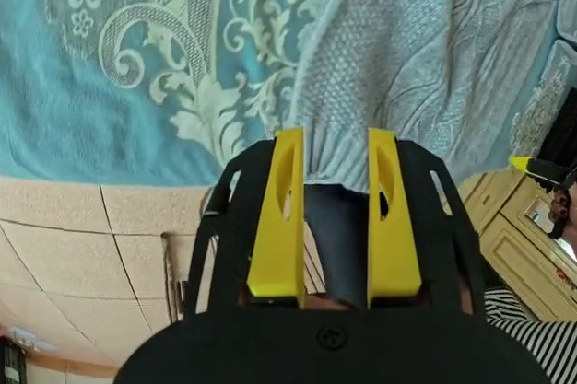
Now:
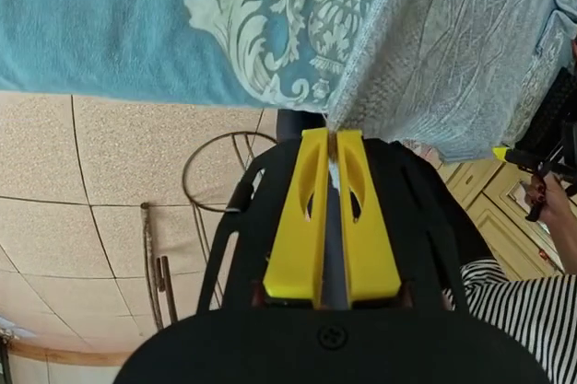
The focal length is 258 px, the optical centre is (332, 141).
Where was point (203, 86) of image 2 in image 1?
[197, 178]
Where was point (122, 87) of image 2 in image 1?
[132, 182]
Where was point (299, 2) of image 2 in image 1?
[270, 105]
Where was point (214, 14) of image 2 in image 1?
[197, 126]
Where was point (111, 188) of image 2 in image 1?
[133, 219]
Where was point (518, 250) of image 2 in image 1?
[536, 271]
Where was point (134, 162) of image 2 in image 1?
[154, 197]
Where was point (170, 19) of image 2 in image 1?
[161, 134]
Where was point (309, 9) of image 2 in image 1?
[281, 109]
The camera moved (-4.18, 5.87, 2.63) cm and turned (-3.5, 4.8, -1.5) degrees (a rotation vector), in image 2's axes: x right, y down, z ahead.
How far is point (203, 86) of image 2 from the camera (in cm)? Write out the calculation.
Same point in image 1: (197, 178)
Lens distortion: too large to triangulate
Depth ≈ 17.4 cm
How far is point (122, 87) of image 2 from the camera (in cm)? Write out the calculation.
Same point in image 1: (132, 182)
Lens distortion: too large to triangulate
Depth ≈ 14.3 cm
